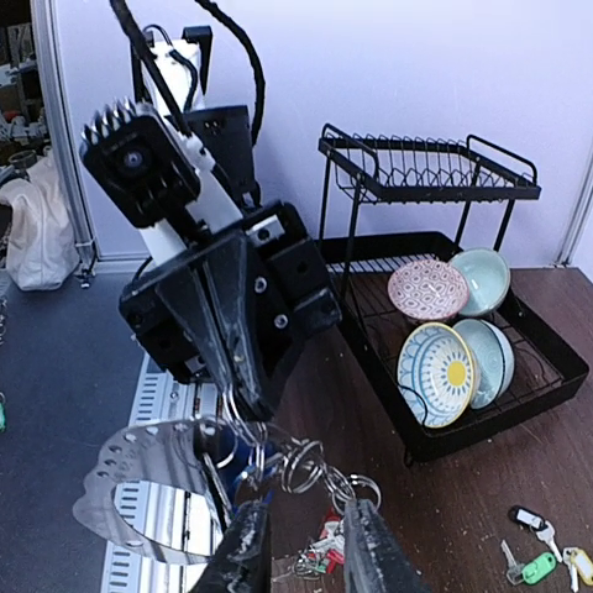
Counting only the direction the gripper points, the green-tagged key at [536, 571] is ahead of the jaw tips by 5 in.
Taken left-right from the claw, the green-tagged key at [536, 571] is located 10 in to the right.
